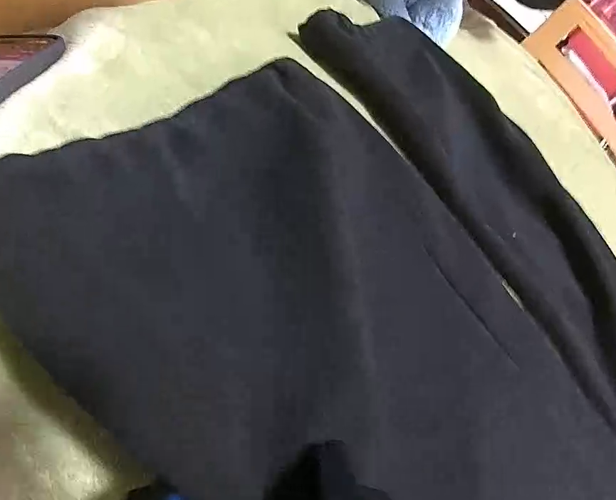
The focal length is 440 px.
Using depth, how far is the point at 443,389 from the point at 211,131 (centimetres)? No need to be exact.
The real-world distance between the point at 443,389 and the point at 211,131 is approximately 15 cm.

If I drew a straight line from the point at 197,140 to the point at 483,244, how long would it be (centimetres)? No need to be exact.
A string stretched from the point at 197,140 to the point at 483,244 would measure 17 cm.

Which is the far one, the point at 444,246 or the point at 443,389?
Comparing the point at 444,246 with the point at 443,389, the object at greater depth is the point at 444,246.

